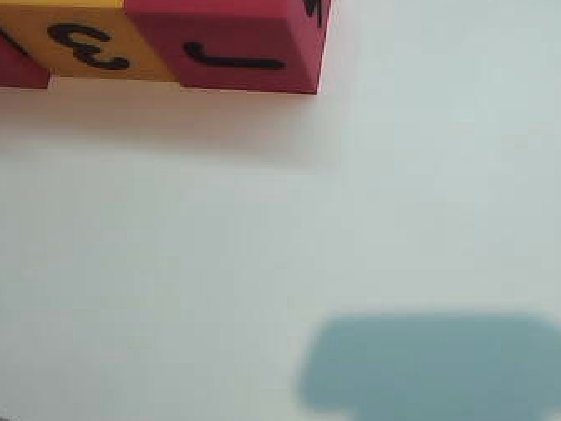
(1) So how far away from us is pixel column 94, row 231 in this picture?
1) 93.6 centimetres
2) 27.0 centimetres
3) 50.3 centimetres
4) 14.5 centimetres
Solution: 2
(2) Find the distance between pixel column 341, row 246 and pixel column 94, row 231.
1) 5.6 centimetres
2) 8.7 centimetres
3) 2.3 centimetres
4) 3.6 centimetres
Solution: 2
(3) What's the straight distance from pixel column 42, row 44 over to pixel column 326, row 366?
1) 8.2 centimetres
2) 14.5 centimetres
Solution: 2
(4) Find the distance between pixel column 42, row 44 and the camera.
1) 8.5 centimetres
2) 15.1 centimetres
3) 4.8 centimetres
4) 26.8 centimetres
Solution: 4
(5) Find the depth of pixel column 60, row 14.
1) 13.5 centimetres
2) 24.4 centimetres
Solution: 2
